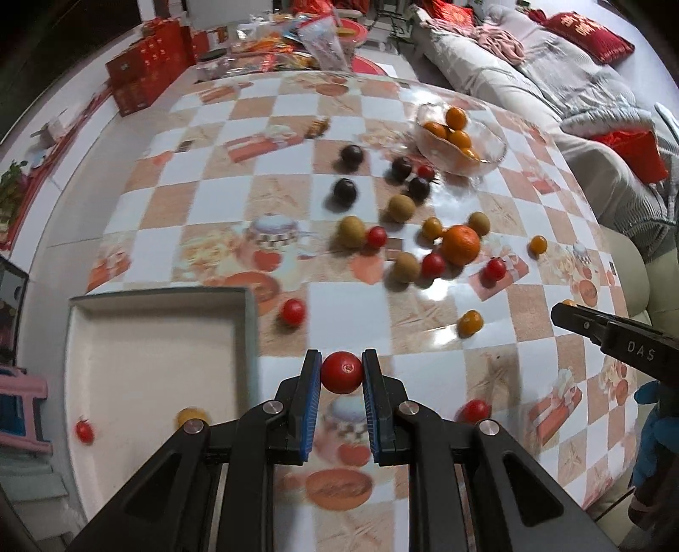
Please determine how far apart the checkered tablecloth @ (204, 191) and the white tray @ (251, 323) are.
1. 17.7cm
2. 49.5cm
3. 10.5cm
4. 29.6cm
1
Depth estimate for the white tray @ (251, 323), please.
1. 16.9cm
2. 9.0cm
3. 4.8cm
1
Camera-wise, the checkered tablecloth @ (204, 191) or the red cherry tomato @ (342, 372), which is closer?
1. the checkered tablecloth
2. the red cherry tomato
2
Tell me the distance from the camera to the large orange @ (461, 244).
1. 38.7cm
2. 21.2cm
2
